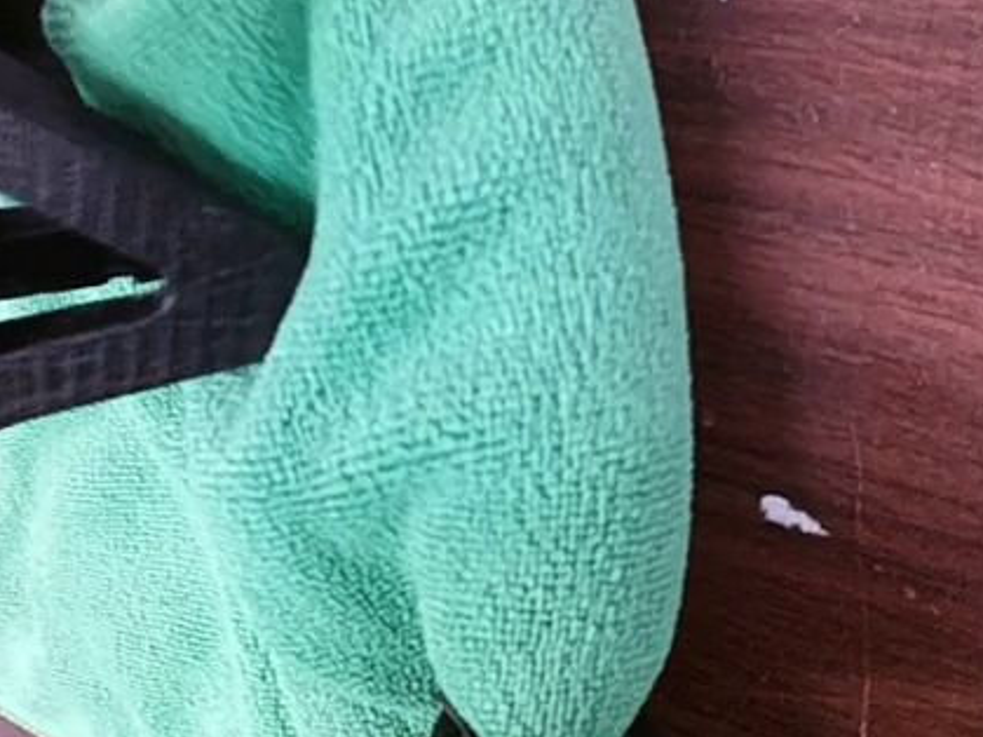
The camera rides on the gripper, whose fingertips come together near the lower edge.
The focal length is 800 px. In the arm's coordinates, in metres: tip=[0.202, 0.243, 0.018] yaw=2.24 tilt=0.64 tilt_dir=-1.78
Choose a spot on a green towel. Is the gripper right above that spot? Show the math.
Green towel: pixel (470, 172)
Going straight down, the gripper lands at: (545, 712)
Error right in the picture ≈ 0.000 m
Error up in the picture ≈ 0.065 m
Picture right, in the arm's axes = (cos(yaw), sin(yaw)) = (cos(2.24), sin(2.24)) = (-0.620, 0.784)
Picture up, in the arm's axes = (-sin(yaw), cos(yaw)) = (-0.784, -0.620)
Move = error right * picture right + error up * picture up = 0.000 * (-0.620, 0.784) + 0.065 * (-0.784, -0.620) = (-0.051, -0.040) m
Goal = tip + move = (0.202, 0.243) + (-0.051, -0.040) = (0.151, 0.203) m
Distance to move = sqrt((-0.051)^2 + (-0.040)^2) = 0.065 m
Lined up (within 0.02 m)? 0.065 >= 0.02, so no
